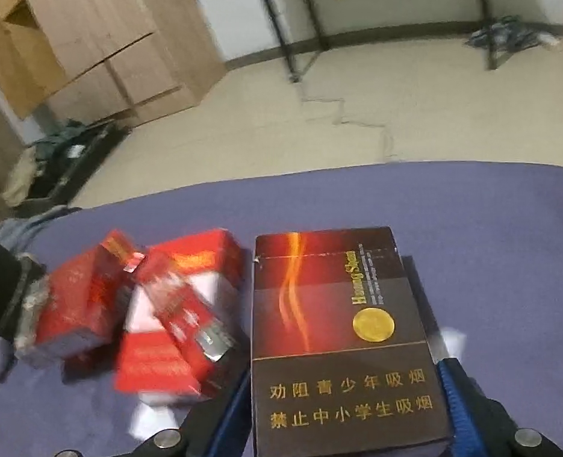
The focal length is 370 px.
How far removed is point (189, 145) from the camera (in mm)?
1663

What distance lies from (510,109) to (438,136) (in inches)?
11.92

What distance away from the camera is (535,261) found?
0.17 m

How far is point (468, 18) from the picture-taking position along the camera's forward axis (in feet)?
4.92

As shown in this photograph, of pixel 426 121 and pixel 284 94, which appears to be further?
pixel 284 94

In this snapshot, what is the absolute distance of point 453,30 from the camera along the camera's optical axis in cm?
157.7

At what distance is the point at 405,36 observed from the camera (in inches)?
67.08

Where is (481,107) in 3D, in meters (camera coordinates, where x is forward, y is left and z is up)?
(1.119, -0.673, 0.437)

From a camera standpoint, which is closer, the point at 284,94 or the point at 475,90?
the point at 475,90

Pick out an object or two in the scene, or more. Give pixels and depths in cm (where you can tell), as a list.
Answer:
- purple counter (553, 293): 15.5 cm
- loose red packs (149, 317)
- dark carton (345, 341): 10.6 cm

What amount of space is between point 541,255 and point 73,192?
2.06 meters

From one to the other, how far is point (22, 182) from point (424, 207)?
2277 mm

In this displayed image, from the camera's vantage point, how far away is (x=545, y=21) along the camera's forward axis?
130.2 centimetres

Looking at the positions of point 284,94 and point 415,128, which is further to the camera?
point 284,94

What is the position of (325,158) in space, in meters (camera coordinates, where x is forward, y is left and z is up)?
(1.221, -0.141, 0.232)

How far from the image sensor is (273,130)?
1470 millimetres

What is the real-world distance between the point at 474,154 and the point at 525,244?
93.7 cm

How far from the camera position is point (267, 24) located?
75.84 inches
